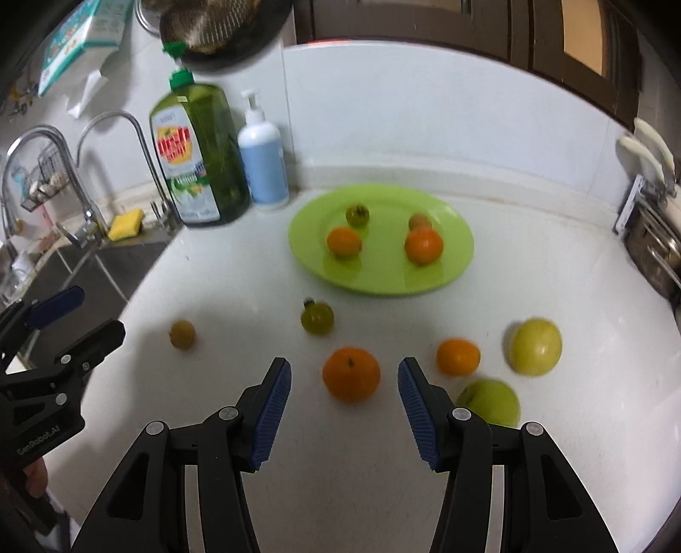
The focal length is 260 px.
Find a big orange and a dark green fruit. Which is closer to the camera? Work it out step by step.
Big orange: at (351, 373), depth ≈ 16.8 cm
Dark green fruit: at (317, 318), depth ≈ 21.5 cm
Comparison: 16.8 < 21.5
Closer to the camera: big orange
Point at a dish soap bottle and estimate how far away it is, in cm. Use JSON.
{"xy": [199, 164], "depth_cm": 27.8}
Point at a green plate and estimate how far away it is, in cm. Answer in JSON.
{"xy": [456, 264], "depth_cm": 25.7}
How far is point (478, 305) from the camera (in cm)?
24.2
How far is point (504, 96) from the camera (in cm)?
26.1
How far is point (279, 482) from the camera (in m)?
0.144
